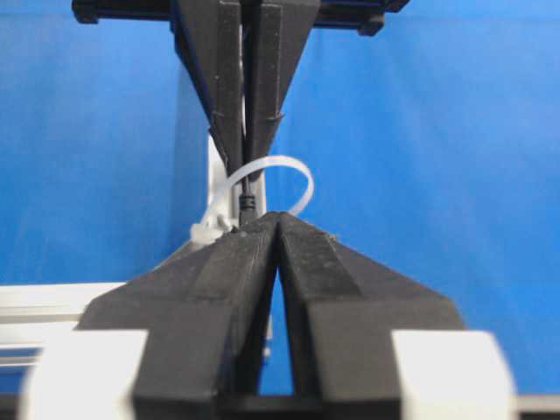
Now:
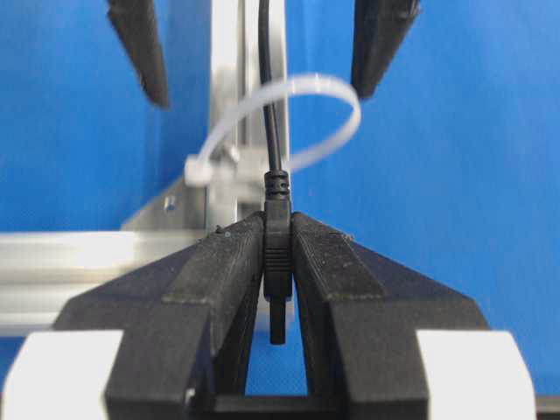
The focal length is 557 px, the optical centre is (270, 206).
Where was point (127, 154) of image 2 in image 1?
[143, 232]
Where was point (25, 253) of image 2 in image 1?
[71, 292]
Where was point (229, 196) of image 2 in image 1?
hidden
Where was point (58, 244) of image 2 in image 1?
[95, 286]
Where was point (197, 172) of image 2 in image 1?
[200, 234]
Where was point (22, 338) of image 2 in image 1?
hidden
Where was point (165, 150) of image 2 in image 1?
[173, 230]
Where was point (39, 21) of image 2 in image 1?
[79, 139]
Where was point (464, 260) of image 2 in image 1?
hidden
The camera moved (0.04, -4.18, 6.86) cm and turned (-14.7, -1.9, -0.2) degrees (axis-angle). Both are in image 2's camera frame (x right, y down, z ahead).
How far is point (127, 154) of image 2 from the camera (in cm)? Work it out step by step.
Same point in image 1: (143, 232)
Lens distortion: small
With the camera's turn undone = (143, 232) rotated by (14.7, 1.9, 0.2) degrees = (160, 87)
Disparity in y = 87 − 154 = -67 px
Pixels from centre = 87 − 206 = -119 px
Depth = (focal length × move down − pixels from centre × move ahead) ÷ disparity = (557 × (-4.18) − (-119) × 6.86) ÷ (-67) = (-2328.26 − (-816.34)) ÷ (-67) = -1511.92 ÷ (-67) = 22.6 cm
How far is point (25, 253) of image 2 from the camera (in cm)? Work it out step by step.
Same point in image 1: (71, 292)
Lens distortion: small
With the camera's turn undone = (71, 292) rotated by (14.7, 1.9, 0.2) degrees = (93, 147)
Disparity in y = 147 − 253 = -106 px
Pixels from centre = 147 − 206 = -59 px
Depth = (focal length × move down − pixels from centre × move ahead) ÷ disparity = (557 × (-4.18) − (-59) × 6.86) ÷ (-106) = (-2328.26 − (-404.74)) ÷ (-106) = -1923.52 ÷ (-106) = 18.1 cm
